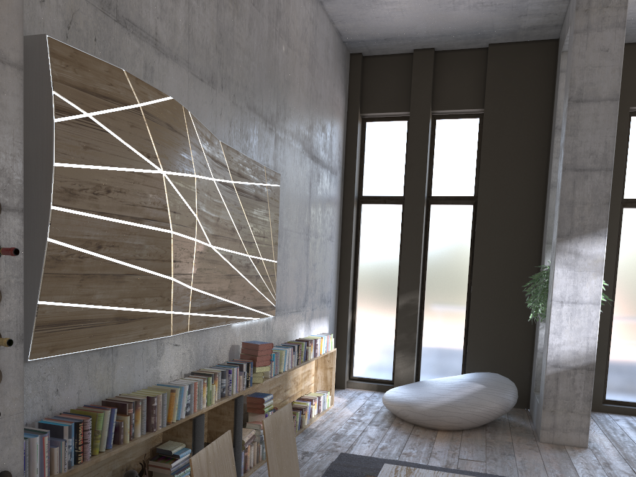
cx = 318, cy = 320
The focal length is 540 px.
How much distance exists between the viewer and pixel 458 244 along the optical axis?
8262 millimetres

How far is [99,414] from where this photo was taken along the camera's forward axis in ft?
9.47

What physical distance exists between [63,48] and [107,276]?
1.12 meters

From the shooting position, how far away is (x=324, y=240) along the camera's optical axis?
7598 millimetres

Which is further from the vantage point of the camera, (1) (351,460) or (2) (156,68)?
(1) (351,460)

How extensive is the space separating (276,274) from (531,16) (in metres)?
4.65

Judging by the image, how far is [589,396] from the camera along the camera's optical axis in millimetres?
6038

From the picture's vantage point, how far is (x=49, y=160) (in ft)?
8.29

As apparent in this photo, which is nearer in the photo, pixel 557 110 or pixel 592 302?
pixel 592 302

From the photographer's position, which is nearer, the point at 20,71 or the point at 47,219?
the point at 20,71

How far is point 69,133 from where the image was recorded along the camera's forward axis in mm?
2584

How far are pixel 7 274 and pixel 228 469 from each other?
1189 millimetres

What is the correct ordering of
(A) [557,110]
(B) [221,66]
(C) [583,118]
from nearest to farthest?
(B) [221,66] < (C) [583,118] < (A) [557,110]

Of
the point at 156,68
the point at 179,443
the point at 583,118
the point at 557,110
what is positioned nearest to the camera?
the point at 156,68

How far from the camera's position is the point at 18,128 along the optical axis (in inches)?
86.7

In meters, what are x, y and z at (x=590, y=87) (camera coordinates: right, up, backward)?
(2.92, 2.49, -5.82)

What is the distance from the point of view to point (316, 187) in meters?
7.08

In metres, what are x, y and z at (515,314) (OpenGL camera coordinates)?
(2.82, 0.09, -7.79)

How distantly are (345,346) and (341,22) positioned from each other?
455 cm

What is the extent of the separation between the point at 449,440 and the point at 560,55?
5.09 m

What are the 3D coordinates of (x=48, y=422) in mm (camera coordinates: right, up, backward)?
(-1337, -504, -2705)

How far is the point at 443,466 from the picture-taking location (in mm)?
5266

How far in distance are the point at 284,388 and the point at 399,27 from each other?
5.02 m
